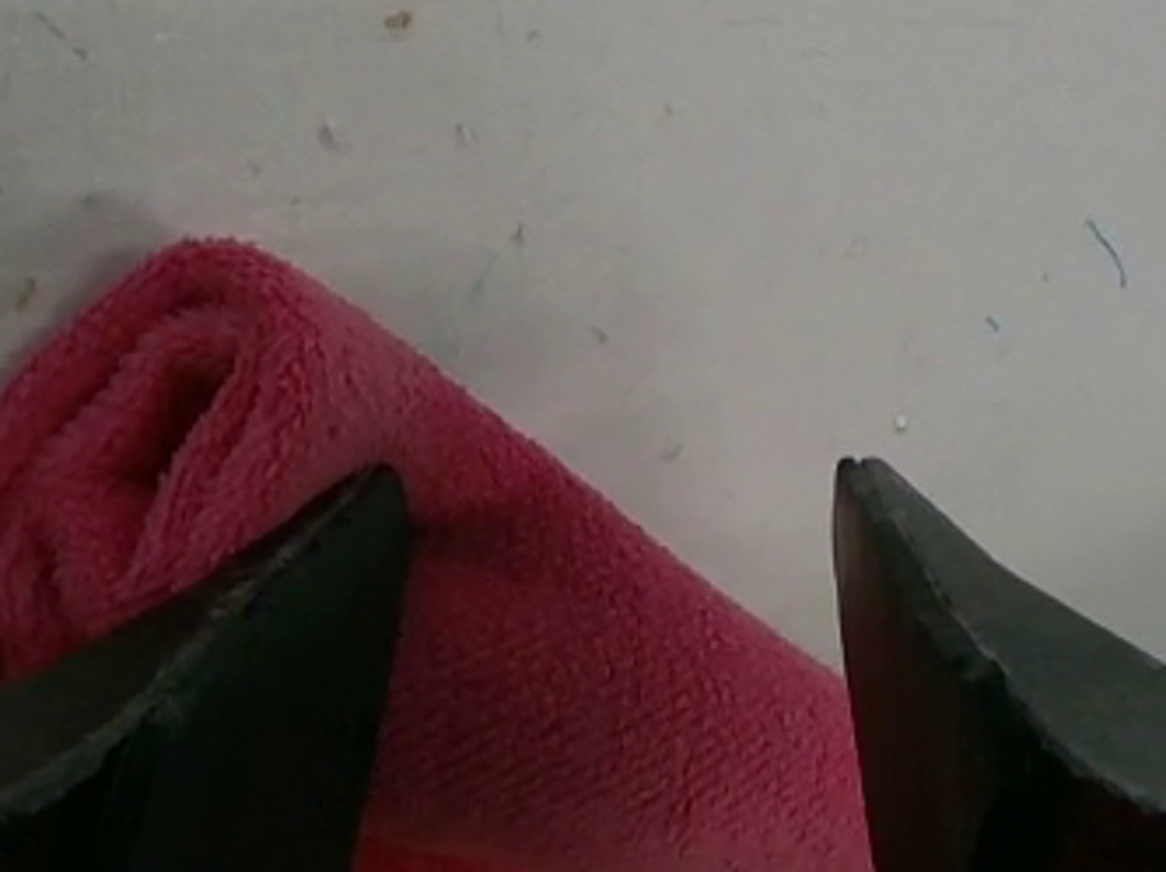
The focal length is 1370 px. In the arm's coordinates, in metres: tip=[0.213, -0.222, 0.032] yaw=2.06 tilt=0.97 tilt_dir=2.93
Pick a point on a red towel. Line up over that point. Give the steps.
Red towel: pixel (618, 849)
Going straight down, the gripper lands at: (564, 463)
Error right in the image ≈ -0.001 m
Error up in the image ≈ -0.044 m
Image right, in the arm's axes = (cos(yaw), sin(yaw)) = (cos(2.06), sin(2.06)) = (-0.470, 0.883)
Image up, in the arm's axes = (-sin(yaw), cos(yaw)) = (-0.883, -0.470)
Move = error right · image right + error up · image up = -0.001 · (-0.470, 0.883) + (-0.044) · (-0.883, -0.470) = (0.039, 0.020) m
Goal = tip + move = (0.213, -0.222) + (0.039, 0.020) = (0.252, -0.202) m
Length of the move = √(0.039² + 0.020²) = 0.044 m
Lined up before moving (within 0.02 m)? 0.044 ≥ 0.02, so no
